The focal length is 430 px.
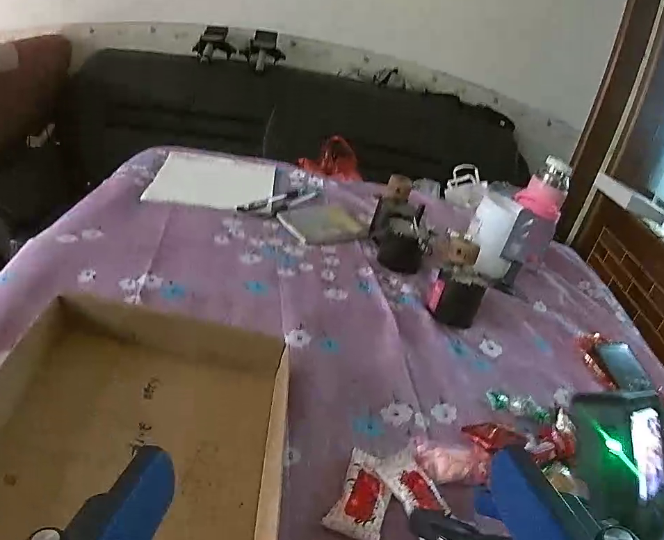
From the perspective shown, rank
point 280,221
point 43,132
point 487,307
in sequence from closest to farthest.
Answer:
point 487,307 < point 280,221 < point 43,132

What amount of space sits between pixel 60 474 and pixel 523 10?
2.086 metres

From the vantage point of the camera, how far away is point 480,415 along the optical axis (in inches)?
14.44

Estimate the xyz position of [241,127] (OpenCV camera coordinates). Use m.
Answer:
(-0.326, -0.528, 1.495)

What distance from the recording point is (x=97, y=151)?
1414 mm

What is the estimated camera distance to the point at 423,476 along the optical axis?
28.2 centimetres

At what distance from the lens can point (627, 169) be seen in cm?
134.6

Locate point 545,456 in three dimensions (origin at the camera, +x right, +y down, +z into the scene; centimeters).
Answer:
(18.7, 15.6, 31.3)

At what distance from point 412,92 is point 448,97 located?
164 mm

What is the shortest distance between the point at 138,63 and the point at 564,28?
181.3cm

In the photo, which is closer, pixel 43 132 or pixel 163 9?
pixel 43 132

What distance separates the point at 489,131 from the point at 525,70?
397mm

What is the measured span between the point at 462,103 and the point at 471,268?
1.440 meters

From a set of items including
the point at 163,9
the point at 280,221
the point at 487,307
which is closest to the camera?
the point at 487,307

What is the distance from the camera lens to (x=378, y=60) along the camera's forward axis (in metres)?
1.629

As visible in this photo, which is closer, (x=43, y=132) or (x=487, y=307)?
(x=487, y=307)

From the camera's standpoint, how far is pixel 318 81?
4.999 feet

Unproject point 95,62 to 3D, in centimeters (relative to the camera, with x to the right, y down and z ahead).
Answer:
(-93.0, -86.6, 139.2)

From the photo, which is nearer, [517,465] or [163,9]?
[517,465]

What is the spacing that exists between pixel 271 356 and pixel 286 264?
18.2 cm

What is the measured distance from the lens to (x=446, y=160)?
1.630m

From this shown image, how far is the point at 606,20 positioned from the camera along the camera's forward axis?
4.878 ft

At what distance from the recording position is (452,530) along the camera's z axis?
0.203 metres
